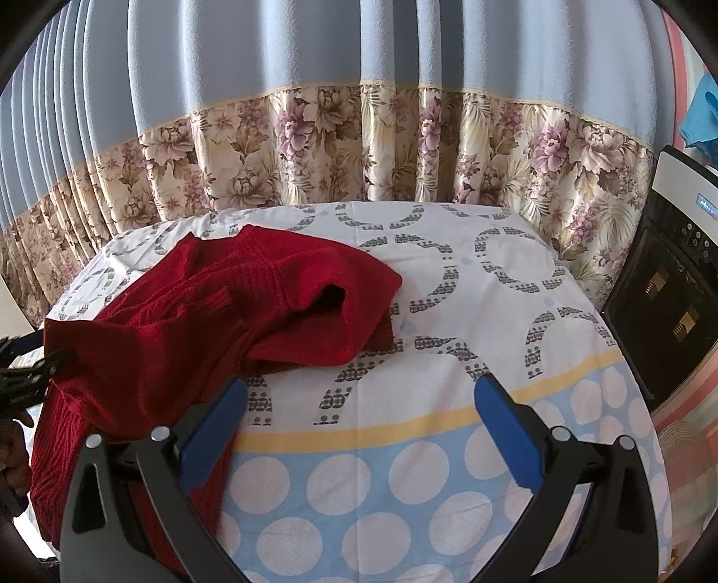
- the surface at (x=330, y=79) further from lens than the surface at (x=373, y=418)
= yes
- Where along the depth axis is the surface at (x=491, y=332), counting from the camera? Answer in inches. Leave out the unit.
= 11
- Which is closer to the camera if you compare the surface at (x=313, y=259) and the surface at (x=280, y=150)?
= surface at (x=313, y=259)
